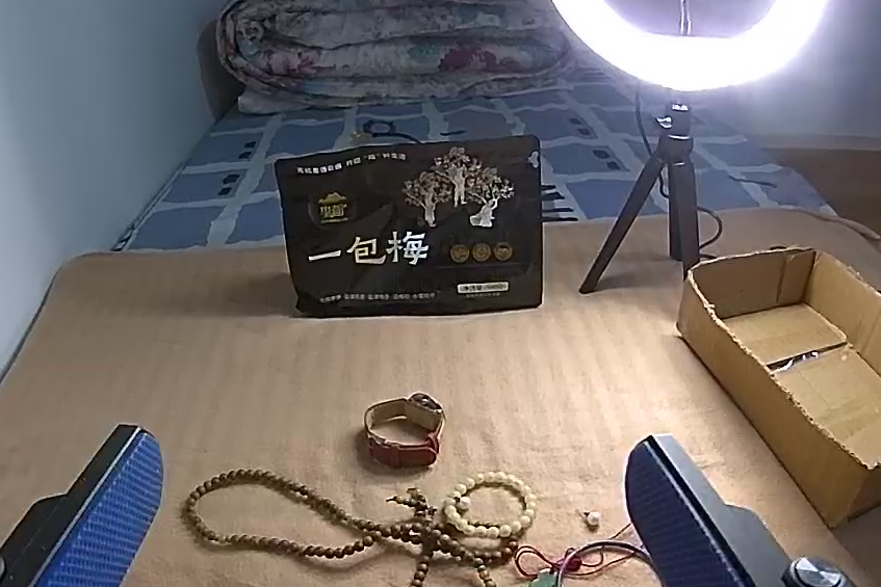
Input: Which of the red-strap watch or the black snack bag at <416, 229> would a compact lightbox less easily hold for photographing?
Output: the black snack bag
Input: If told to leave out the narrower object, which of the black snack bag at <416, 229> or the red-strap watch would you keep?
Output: the black snack bag
